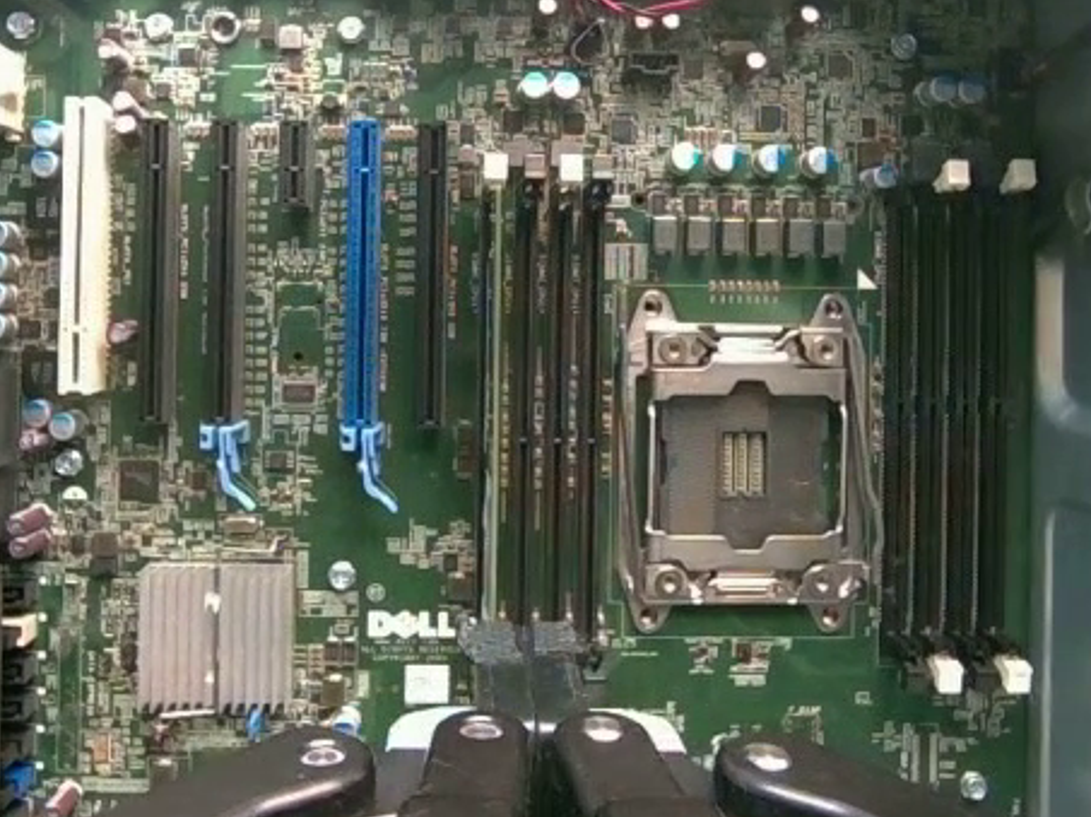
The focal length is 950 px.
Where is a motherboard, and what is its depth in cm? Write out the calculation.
Position in the image: (446, 316)
Opposite edges: (22, 377), (1015, 377)
Span in the image = 1015 - 22 = 993 px
Physical span ≈ 30.2 cm
Depth = focal length · physical span / span in the image = 950 · 30.2 / 993 = 28.9 cm
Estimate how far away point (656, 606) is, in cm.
28.8
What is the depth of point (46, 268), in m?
0.29
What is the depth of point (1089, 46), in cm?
26.8
